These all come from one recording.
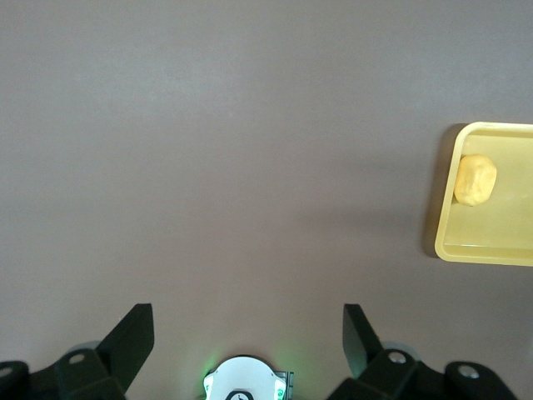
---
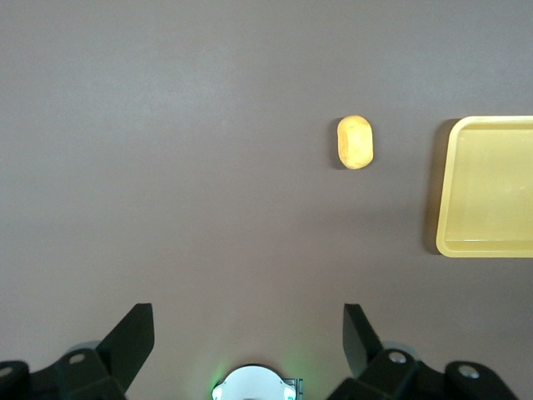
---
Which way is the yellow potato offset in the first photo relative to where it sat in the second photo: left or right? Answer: right
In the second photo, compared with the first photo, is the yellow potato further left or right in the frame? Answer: left
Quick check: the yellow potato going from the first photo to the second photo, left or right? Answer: left
